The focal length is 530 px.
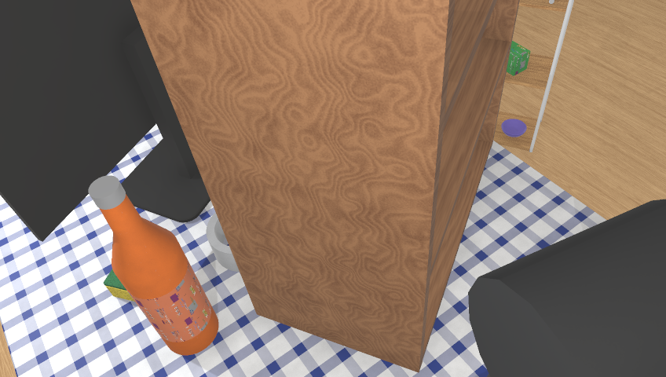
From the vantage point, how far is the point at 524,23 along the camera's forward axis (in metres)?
2.597

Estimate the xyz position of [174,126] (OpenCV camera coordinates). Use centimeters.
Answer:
(-25.2, -9.9, 84.7)

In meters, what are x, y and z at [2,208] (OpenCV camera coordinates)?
(-0.578, 0.035, 0.932)

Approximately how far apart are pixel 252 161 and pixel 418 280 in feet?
0.644

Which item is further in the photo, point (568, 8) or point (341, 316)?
point (568, 8)

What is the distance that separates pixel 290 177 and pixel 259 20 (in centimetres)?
15.7

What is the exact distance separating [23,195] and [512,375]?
24.62 inches

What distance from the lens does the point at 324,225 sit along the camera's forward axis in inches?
20.12

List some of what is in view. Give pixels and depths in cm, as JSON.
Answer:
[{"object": "bottle", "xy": [155, 272], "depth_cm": 58.2}, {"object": "monitor", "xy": [85, 113], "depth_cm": 71.3}]

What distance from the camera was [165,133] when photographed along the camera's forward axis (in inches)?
33.56

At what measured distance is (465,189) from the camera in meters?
0.849

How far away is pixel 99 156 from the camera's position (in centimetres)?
75.5

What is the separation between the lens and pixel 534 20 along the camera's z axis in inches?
102.80

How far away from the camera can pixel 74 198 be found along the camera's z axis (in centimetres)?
73.4

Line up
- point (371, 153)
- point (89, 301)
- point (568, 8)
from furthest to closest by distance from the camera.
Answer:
point (568, 8) > point (89, 301) > point (371, 153)

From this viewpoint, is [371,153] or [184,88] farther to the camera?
[184,88]

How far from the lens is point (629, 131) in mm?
2057

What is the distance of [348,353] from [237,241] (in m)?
0.223
